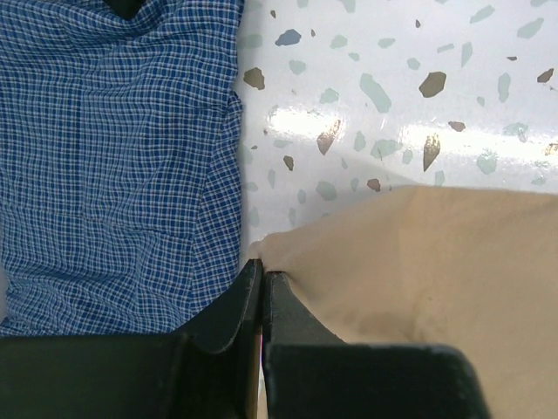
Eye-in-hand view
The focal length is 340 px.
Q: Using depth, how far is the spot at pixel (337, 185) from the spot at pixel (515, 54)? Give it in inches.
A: 6
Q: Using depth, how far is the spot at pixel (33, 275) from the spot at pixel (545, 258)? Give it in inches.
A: 17
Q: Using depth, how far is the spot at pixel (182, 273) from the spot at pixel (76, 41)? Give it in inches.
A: 8
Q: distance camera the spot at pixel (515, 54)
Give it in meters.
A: 0.22
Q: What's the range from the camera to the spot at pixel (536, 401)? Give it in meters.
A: 0.24
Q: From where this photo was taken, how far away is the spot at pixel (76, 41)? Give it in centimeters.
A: 27
